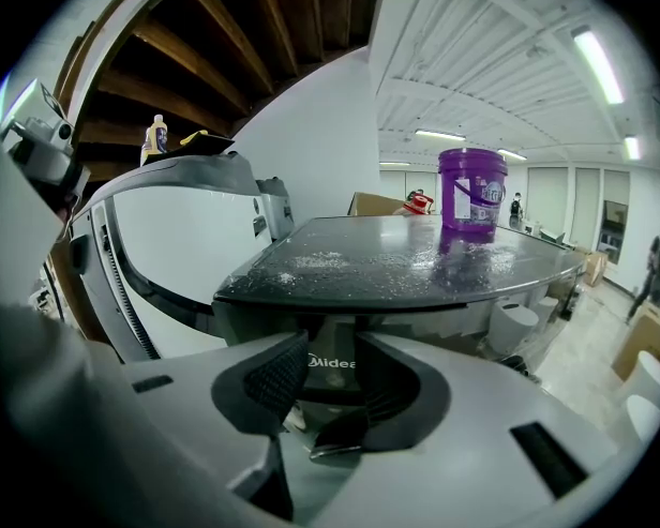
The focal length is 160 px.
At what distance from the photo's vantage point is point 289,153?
4.248ft

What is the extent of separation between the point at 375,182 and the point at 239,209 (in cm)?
147.4

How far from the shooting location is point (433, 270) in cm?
14.2

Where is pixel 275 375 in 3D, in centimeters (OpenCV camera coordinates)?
(-2.9, 6.0, 7.5)

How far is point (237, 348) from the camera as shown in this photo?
0.076 metres

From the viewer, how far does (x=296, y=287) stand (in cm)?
13.2

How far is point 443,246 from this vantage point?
0.680 feet

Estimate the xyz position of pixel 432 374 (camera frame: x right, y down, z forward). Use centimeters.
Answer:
(4.3, 4.8, 5.5)

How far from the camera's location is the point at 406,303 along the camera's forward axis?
104mm

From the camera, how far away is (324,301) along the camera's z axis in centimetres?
11.4

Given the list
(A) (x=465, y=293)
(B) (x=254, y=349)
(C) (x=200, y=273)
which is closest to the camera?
(B) (x=254, y=349)

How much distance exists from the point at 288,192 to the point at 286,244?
4.491 ft

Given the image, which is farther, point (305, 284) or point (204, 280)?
point (204, 280)

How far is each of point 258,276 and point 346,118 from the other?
5.882ft

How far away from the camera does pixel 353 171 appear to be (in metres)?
1.421

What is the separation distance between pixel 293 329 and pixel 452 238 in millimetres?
295

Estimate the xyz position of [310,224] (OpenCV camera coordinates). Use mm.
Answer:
(-61, -120, 477)

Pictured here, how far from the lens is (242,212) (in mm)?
399

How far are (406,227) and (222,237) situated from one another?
43.6cm

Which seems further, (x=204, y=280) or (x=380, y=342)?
(x=204, y=280)

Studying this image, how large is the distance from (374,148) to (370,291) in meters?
1.767

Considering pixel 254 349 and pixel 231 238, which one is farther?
pixel 231 238

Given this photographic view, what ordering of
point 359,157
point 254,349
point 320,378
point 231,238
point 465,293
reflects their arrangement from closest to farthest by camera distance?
point 254,349 → point 465,293 → point 320,378 → point 231,238 → point 359,157
